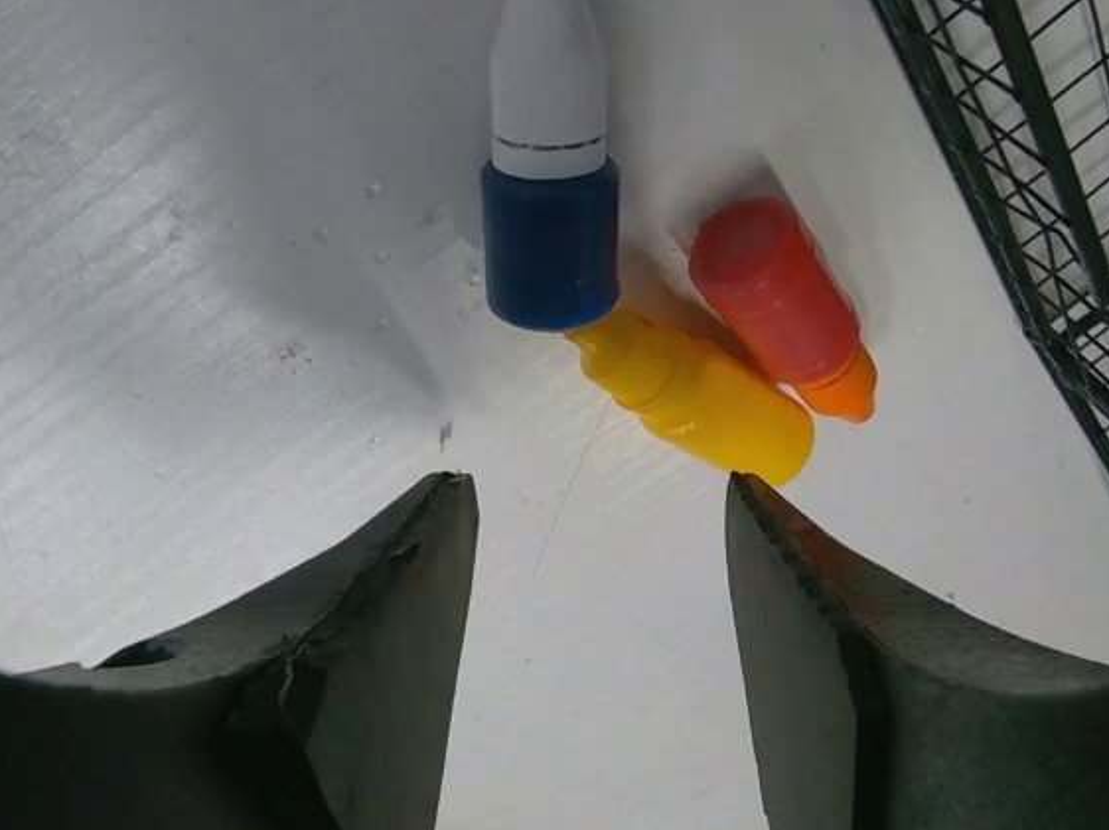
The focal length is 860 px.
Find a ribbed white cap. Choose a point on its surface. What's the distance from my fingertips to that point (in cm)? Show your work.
Where the fingertips would meet: pixel (599, 489), depth ≈ 14.9 cm
Ribbed white cap: pixel (545, 50), depth ≈ 11.5 cm
Forward = object depth - fingertip depth = 11.5 - 14.9 = -3.4 cm
Right of the fingertips ≈ -0.7 cm
Down from the fingertips ≈ -6.3 cm
Total distance = √(forward² + right² + down²) = √((-3.4)² + (-0.7)² + (-6.3)²) = 7.2 cm
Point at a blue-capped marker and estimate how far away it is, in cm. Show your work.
Pixel: (551, 176)
Edge pixels: (492, 141), (604, 141)
Size in the image = 604 - 492 = 112 px
Actual size ≈ 1.6 cm
Distance from the camera = focal length × actual size / size in the image = 860 × 1.6 / 112 = 12.3 cm
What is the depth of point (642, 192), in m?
0.146
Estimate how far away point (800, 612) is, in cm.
9.0
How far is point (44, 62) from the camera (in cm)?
10.4
